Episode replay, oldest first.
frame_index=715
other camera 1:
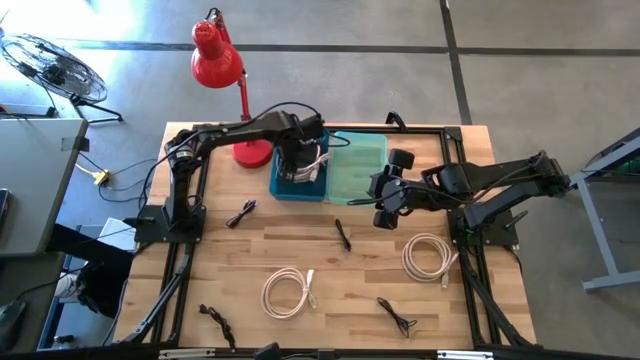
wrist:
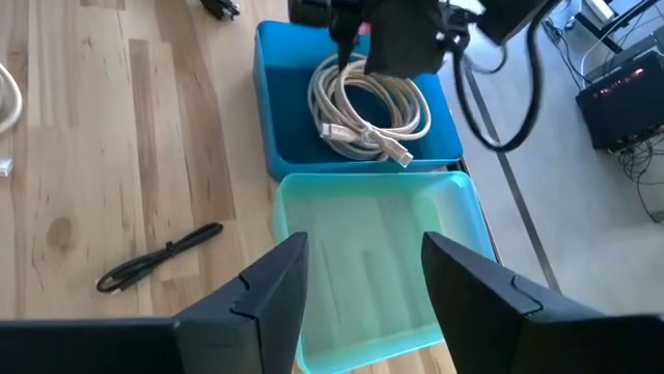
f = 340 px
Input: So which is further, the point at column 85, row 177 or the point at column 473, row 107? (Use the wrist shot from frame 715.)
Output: point at column 473, row 107
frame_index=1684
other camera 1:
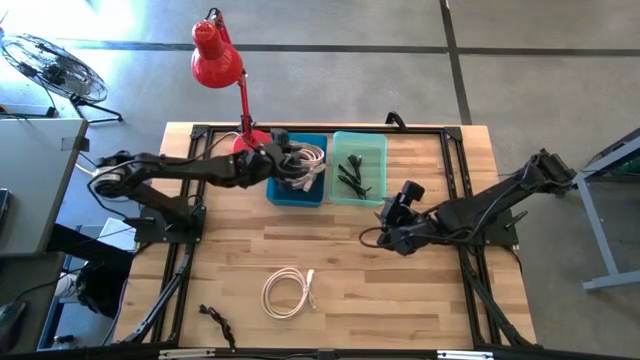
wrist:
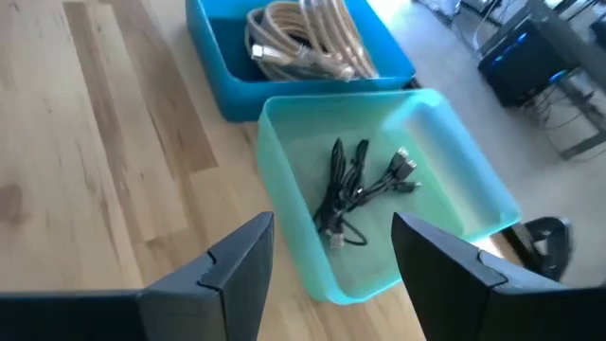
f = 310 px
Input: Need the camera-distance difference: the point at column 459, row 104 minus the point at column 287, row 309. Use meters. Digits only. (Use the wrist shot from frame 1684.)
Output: 2.050
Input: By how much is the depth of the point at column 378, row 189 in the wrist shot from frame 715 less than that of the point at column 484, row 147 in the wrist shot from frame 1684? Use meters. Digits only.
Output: 1.747
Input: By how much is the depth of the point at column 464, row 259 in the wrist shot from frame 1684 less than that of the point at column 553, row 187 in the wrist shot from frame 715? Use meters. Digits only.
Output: 2.028
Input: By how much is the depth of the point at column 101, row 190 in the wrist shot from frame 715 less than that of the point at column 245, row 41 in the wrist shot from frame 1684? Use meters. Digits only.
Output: 0.062
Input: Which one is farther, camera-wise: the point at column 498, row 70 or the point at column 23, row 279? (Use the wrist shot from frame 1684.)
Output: point at column 498, row 70
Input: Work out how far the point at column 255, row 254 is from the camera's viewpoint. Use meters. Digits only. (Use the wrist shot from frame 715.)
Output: 0.356
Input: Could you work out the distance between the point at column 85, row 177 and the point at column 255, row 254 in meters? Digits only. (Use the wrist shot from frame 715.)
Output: 0.178
